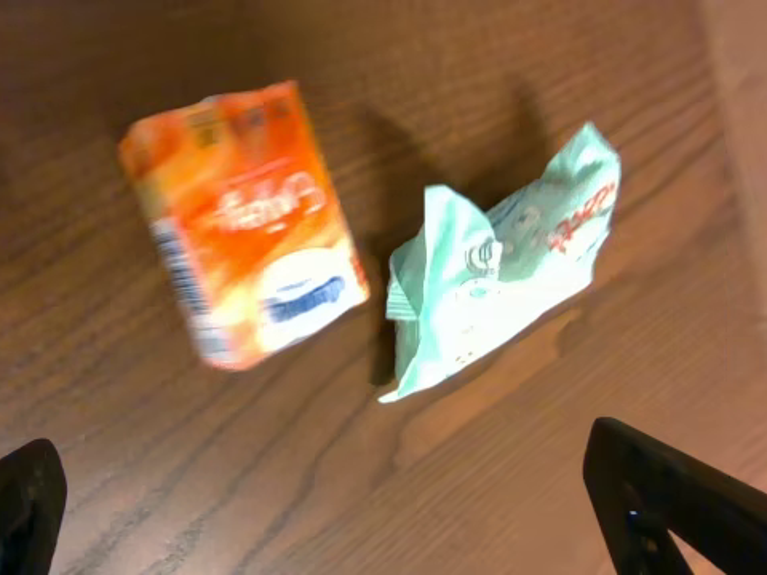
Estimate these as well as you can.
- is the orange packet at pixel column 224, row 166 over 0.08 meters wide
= No
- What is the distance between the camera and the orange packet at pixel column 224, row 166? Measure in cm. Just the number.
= 15.1
